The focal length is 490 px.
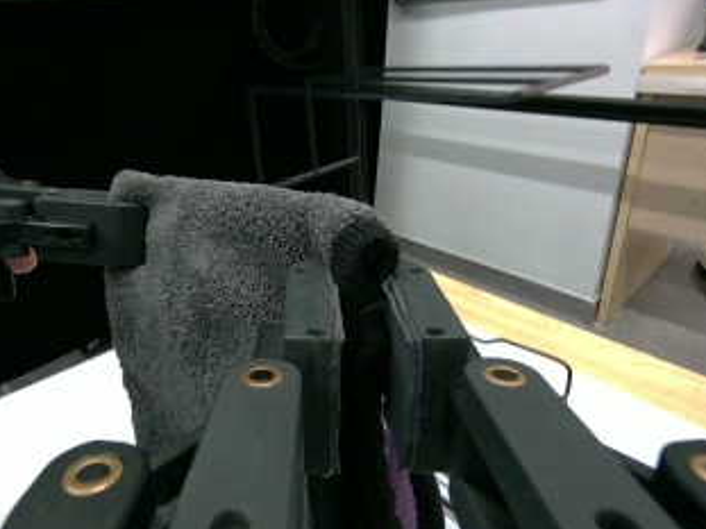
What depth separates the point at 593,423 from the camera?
0.41m

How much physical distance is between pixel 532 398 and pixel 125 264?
0.15m

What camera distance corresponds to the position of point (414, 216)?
1.85m

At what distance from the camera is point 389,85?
4.469 feet

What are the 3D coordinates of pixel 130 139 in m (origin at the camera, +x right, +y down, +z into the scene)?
(-0.580, -0.325, 1.237)

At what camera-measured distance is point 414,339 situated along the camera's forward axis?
3.12 inches

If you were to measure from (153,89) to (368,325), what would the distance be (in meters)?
1.34

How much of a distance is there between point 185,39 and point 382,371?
54.57 inches

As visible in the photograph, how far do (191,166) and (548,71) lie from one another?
1.00 m

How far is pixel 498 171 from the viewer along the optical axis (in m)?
1.55

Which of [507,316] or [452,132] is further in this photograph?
[452,132]

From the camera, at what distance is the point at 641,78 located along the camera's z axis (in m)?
1.20

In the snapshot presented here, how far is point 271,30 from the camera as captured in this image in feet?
4.66

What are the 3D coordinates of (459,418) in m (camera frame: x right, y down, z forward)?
(0.016, 0.023, 0.075)

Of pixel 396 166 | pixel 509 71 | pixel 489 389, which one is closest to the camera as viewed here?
pixel 489 389

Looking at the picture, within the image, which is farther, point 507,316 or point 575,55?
point 575,55

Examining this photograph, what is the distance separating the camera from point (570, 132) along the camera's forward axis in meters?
1.37

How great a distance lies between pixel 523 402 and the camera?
0.07 m

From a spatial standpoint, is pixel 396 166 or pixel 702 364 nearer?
pixel 702 364

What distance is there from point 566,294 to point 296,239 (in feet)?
5.12

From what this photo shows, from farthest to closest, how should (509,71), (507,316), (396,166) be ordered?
(396,166), (509,71), (507,316)

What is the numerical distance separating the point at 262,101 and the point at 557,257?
1.01 meters

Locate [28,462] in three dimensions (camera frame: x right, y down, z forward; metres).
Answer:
(-0.264, 0.161, 0.376)
